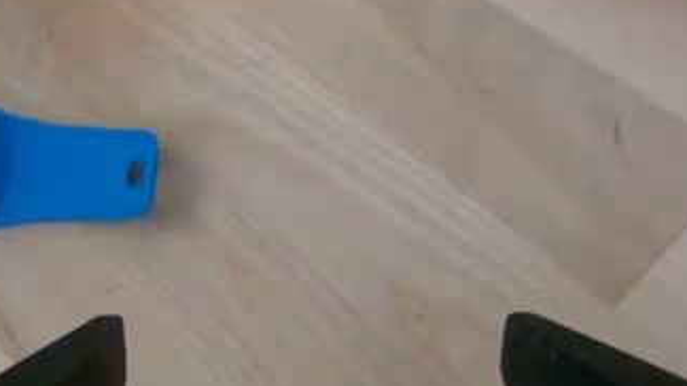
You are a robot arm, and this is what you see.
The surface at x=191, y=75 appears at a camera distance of twenty-three centimetres.
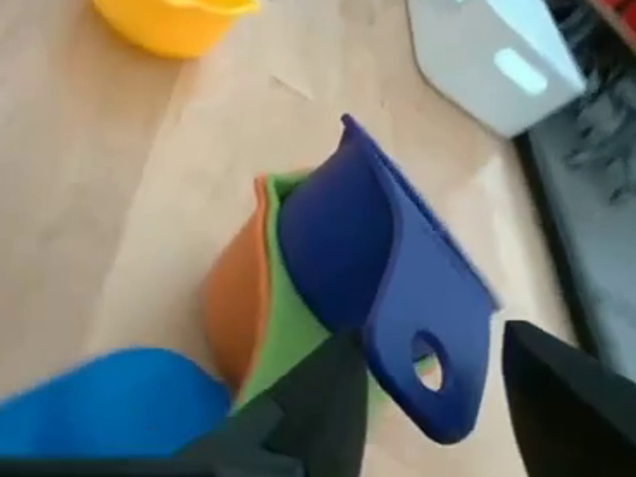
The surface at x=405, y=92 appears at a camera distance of forty-three centimetres.
